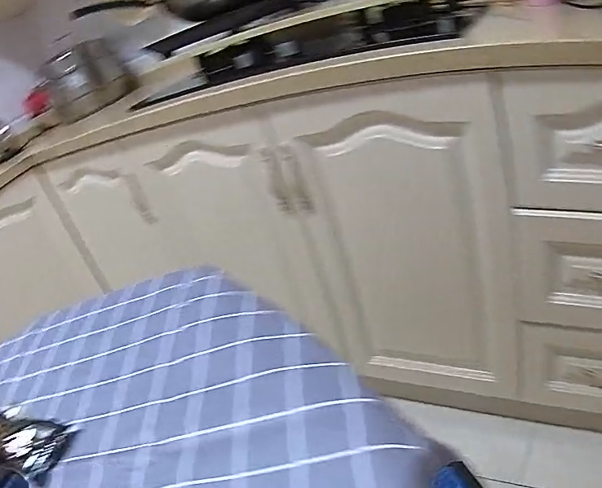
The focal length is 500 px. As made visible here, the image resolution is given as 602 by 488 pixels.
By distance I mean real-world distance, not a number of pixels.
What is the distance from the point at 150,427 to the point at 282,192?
2.292 ft

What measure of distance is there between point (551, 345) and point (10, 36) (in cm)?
216.2

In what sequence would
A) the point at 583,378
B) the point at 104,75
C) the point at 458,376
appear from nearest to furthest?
the point at 583,378
the point at 458,376
the point at 104,75

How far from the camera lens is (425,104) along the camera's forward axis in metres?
0.73

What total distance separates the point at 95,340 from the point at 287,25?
697 mm

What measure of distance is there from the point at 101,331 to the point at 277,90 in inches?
21.56

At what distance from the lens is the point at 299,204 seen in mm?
962

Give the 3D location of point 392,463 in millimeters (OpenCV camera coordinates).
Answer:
(49, 108, 233)

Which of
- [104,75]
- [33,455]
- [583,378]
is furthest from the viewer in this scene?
[104,75]

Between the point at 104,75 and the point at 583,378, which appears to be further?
the point at 104,75

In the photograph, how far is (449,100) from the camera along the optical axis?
70.5cm

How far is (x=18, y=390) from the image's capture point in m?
0.39

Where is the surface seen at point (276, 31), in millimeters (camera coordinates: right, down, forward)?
(-35, -415, 916)

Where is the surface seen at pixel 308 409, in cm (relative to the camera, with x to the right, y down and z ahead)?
(0.6, 9.4, 27.9)

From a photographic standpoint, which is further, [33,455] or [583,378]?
[583,378]

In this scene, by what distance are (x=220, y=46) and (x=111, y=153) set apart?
15.00 inches

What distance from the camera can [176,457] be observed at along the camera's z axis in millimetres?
274

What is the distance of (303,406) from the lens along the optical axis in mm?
282

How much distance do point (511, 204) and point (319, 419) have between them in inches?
23.46

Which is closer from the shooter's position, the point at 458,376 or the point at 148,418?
the point at 148,418

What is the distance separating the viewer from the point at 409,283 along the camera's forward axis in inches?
37.03

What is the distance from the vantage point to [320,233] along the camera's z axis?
97.8cm

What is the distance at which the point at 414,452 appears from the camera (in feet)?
0.79
